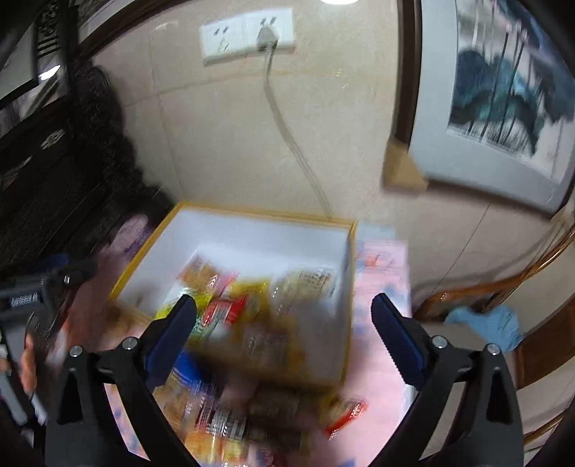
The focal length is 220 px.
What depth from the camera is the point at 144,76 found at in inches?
12.44

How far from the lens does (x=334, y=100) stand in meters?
0.328

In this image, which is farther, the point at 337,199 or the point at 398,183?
the point at 337,199

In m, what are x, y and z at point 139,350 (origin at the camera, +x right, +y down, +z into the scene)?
(-0.054, 0.043, 0.061)

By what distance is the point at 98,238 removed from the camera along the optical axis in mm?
411

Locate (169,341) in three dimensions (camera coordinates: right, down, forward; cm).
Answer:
(-4.8, 4.4, 7.4)

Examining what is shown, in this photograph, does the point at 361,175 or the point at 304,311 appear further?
the point at 361,175

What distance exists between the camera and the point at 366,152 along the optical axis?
386mm

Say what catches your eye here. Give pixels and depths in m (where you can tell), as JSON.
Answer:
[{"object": "yellow-rimmed white box", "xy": [252, 230], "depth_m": 0.385}, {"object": "blue cloth", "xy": [489, 323]}, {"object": "framed painting", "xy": [503, 90]}]

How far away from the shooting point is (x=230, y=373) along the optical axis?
10.97 inches

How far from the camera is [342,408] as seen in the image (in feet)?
0.714

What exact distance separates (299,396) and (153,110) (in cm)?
61.1

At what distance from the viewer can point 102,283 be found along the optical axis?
1.283 ft

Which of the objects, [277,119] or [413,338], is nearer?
[413,338]

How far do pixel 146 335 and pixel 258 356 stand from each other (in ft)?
0.787

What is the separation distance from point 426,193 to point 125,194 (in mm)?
734

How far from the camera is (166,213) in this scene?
20.20 inches

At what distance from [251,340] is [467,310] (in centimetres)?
74.7
